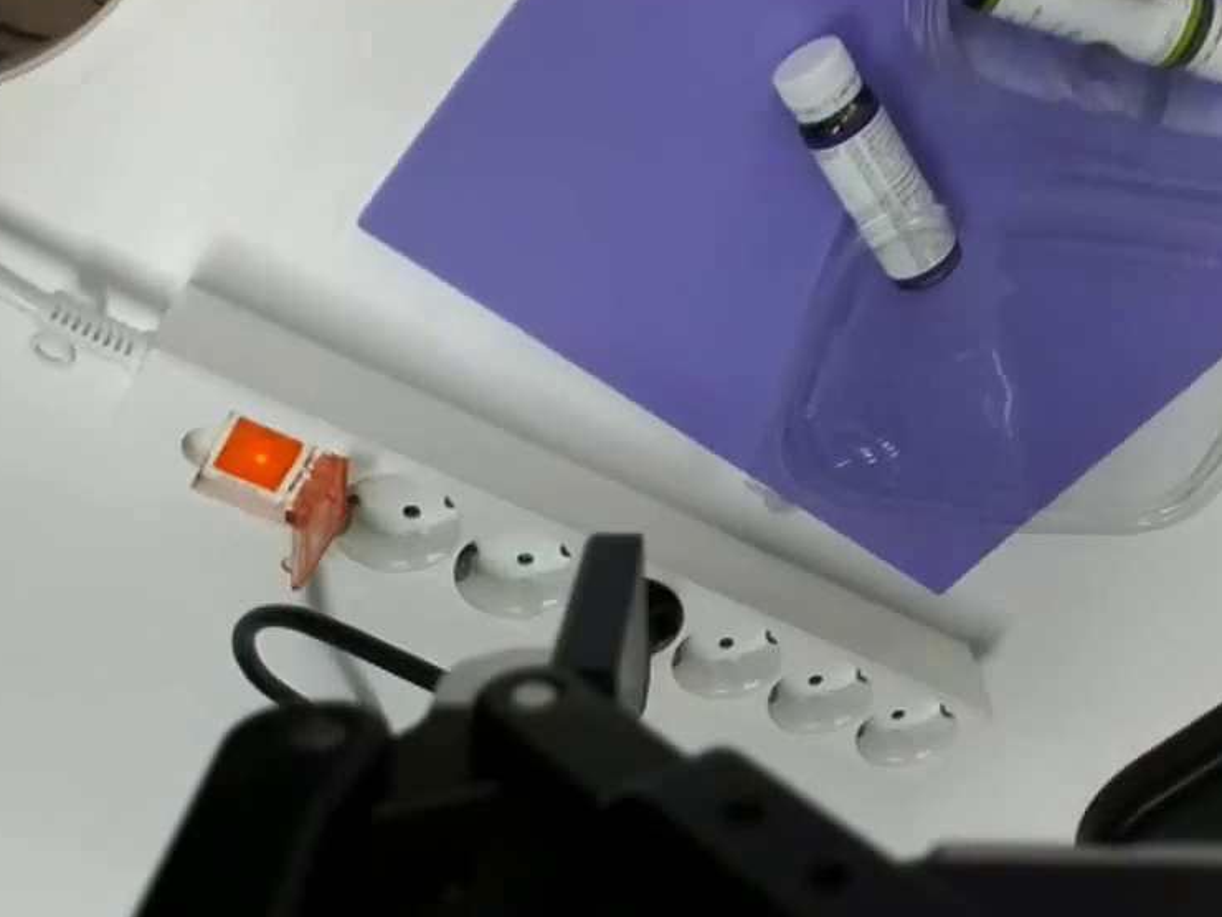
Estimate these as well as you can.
**Question:** How wide is the bottle at (847, 133), so I know how far to open the claw? (Unit: inches) Return JSON.
**Answer:** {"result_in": 0.9}

**Question:** how long the bottle at (847, 133) is? (Unit: inches) Return JSON.
**Answer:** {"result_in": 3.2}

**Question:** Tell me the distance from the viewpoint to the purple sheet at (605, 195). (Unit: inches) Return JSON.
**Answer:** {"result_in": 14.4}

**Question:** camera to the bottle at (847, 133) distance pls
(Unit: inches) Return JSON.
**Answer:** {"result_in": 13.4}

